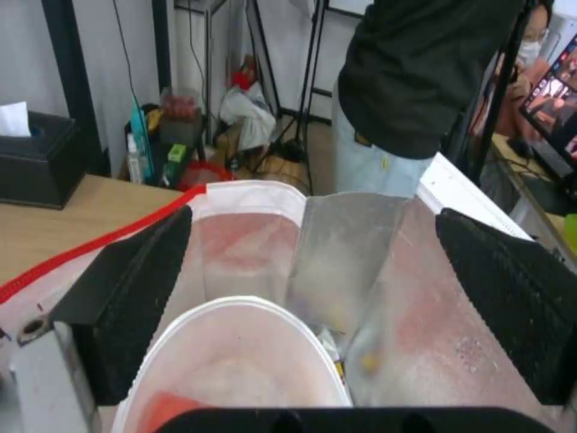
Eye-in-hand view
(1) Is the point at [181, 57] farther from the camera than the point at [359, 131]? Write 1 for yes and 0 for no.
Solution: 1
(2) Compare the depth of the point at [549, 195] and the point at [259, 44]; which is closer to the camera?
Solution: point at [549, 195]
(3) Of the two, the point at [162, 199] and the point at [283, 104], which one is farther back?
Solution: point at [283, 104]
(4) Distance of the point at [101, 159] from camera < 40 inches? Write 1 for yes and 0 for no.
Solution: 1
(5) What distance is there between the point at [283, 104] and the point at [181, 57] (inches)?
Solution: 58.7
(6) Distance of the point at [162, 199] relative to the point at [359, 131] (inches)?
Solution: 20.6
